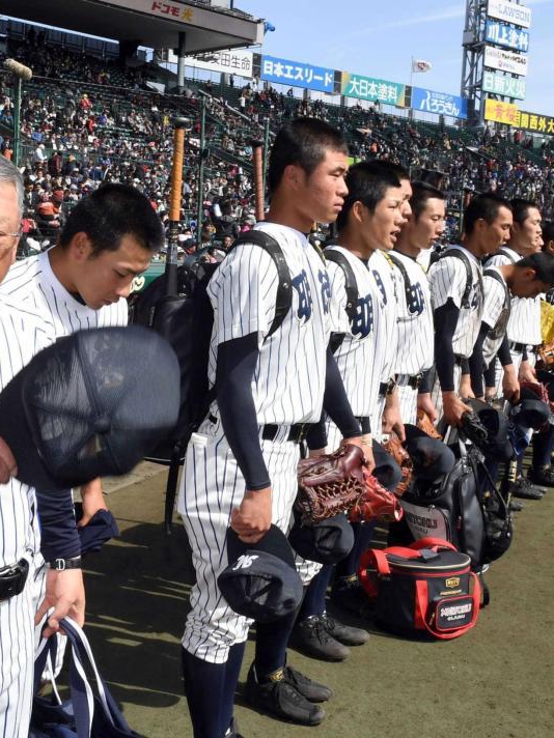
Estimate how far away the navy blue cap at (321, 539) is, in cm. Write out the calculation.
Opposite edges: (288, 537), (354, 537)
Actual size: about 25.2 cm
Apparent size = 354 - 288 = 66 px
Focal length: about 840 px
Distance = focal length * actual size / apparent size = 840 * 25.2 / 66 = 320.7 cm
